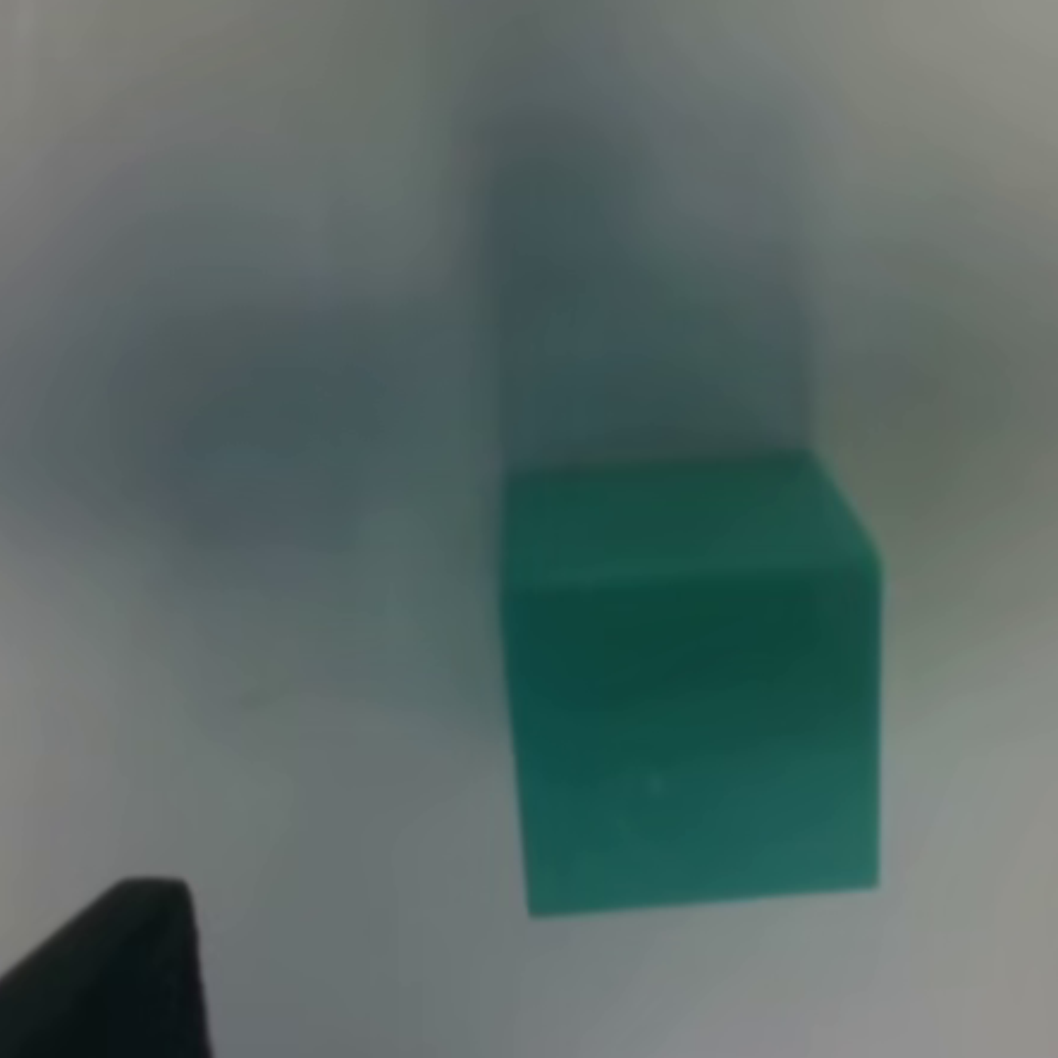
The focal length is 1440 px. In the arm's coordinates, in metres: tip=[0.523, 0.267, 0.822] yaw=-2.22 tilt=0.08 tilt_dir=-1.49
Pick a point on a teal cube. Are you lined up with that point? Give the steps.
Teal cube: pixel (691, 605)
Where the gripper would land: (608, 613)
Offset right in the picture ≈ 0.007 m
Offset up in the picture ≈ 0.016 m
Picture right, in the arm's axes = (cos(yaw), sin(yaw)) = (cos(-2.22), sin(-2.22)) = (-0.605, -0.797)
Picture up, in the arm's axes = (-sin(yaw), cos(yaw)) = (0.797, -0.605)
Move = offset right × picture right + offset up × picture up = 0.007 × (-0.605, -0.797) + 0.016 × (0.797, -0.605) = (0.009, -0.015) m
Target = tip + move = (0.523, 0.267) + (0.009, -0.015) = (0.532, 0.252) m
Length of the move = √(0.009² + (-0.015)²) = 0.017 m
Lined up (within 0.02 m)? 0.017 < 0.02, so yes
